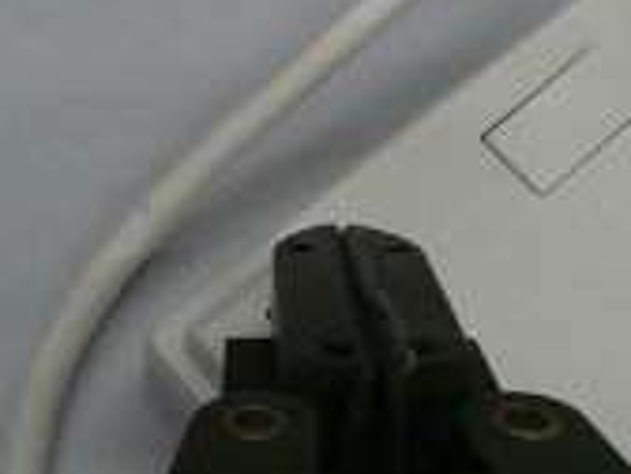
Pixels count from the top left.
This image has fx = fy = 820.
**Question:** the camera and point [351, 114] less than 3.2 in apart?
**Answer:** no

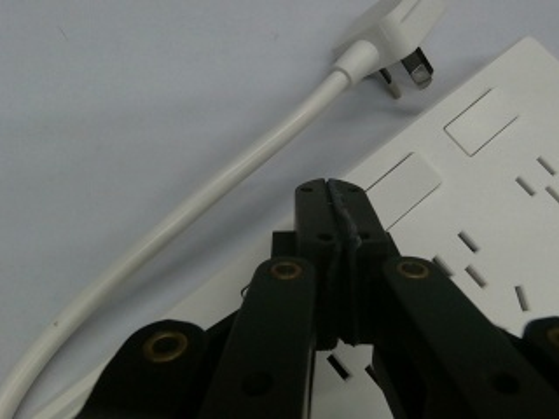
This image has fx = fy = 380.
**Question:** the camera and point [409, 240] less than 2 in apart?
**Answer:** no

